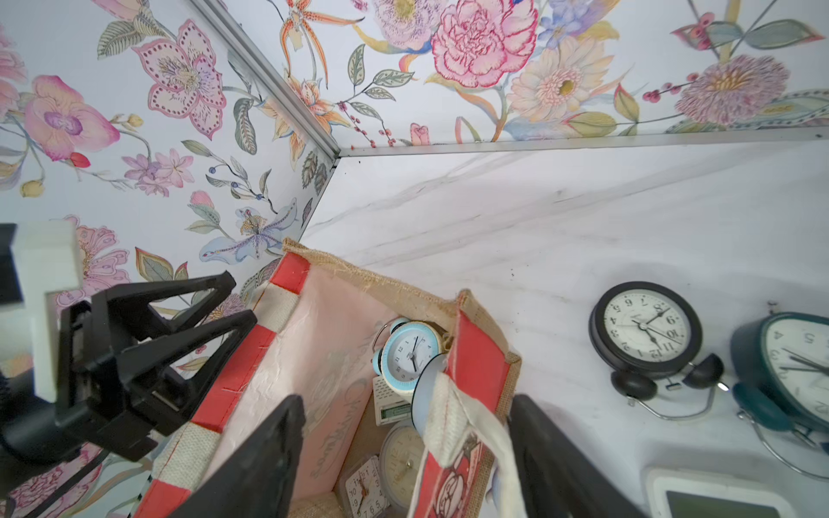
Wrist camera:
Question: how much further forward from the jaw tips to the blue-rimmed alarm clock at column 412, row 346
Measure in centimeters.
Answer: 19.9 centimeters along the approach axis.

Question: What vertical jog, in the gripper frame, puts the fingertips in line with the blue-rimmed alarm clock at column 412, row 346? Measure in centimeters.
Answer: You'd move 16.4 centimeters down.

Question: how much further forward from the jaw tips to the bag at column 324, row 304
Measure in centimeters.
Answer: 17.6 centimeters along the approach axis.

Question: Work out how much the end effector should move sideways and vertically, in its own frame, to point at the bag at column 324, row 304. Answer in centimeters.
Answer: Move the gripper 8.4 centimeters to the left and 9.1 centimeters down.

